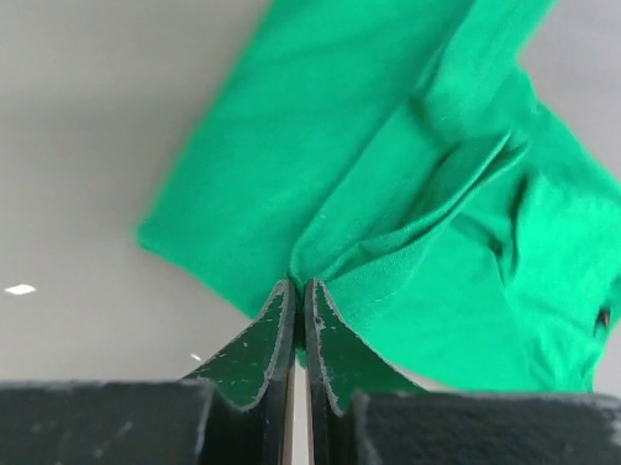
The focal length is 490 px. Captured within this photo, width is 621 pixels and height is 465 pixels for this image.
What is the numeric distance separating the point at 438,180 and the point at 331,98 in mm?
89

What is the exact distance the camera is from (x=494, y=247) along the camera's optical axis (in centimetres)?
34.9

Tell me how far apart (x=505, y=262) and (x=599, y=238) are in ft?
0.41

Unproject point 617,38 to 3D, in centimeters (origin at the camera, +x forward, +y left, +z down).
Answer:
(39.7, -25.8, -16.3)

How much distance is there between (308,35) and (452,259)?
0.18 metres

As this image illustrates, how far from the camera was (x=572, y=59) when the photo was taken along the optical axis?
37.0cm

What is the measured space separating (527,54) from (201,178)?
0.835 ft

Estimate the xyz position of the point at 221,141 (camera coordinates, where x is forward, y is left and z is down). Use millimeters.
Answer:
(236, 43, -45)

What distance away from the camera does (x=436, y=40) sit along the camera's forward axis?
0.29 metres

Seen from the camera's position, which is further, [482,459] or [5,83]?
[5,83]

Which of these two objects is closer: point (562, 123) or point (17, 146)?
point (17, 146)

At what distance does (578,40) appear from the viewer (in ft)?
1.21

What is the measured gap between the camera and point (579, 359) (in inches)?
17.78

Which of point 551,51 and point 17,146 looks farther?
point 551,51

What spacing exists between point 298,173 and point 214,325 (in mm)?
92

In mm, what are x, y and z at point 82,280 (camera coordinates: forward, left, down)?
(216, 102, 21)

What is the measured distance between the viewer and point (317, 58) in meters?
0.26

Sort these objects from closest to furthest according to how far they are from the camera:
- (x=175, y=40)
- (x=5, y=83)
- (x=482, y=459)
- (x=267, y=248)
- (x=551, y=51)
(x=482, y=459), (x=5, y=83), (x=175, y=40), (x=267, y=248), (x=551, y=51)

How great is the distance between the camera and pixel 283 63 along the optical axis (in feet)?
0.80

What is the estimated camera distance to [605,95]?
40.4 cm

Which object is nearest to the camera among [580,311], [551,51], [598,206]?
[551,51]

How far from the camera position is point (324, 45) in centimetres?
25.5

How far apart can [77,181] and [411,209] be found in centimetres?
19.1
